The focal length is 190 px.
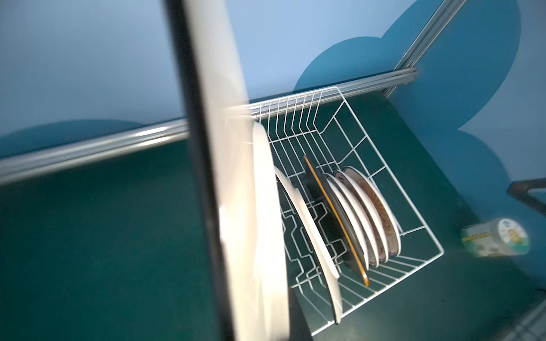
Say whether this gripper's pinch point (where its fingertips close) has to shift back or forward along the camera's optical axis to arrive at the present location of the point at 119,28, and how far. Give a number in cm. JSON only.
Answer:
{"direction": "forward", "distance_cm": 19.6}

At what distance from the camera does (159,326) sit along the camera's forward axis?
0.362 m

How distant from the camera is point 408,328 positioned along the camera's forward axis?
42.7 centimetres

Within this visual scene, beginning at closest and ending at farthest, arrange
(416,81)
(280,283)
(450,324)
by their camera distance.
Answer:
(280,283) < (450,324) < (416,81)

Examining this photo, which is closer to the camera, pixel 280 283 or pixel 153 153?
pixel 280 283

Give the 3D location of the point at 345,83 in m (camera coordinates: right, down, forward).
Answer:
(0.230, -0.299, 0.573)

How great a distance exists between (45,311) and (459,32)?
1129 millimetres

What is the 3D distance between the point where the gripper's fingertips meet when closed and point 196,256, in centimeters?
36.7

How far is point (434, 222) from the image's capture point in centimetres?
54.1

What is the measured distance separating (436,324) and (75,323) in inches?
29.61

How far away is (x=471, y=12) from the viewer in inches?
19.53

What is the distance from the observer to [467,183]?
60.2 centimetres

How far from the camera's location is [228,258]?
6.1 cm

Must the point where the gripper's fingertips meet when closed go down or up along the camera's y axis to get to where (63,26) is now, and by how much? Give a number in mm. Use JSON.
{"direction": "up", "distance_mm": 263}

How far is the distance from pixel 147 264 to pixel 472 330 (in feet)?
2.475

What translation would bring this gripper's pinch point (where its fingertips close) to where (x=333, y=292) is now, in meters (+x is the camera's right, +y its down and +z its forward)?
(0.079, 0.064, 0.135)

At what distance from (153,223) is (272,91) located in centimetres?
43.0

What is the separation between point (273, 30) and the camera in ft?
1.280

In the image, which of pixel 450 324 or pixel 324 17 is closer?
pixel 324 17

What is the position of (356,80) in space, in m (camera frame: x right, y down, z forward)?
(0.270, -0.311, 0.584)

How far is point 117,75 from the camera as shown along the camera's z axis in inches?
13.38

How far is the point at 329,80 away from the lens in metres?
0.585

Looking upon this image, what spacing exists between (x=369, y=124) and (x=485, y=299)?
53.2 cm

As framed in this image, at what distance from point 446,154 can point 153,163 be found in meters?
0.888

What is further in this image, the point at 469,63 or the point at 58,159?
the point at 469,63

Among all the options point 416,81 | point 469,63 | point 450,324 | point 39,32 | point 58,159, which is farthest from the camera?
point 416,81

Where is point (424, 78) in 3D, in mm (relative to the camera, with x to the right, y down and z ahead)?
(508, -340, 622)
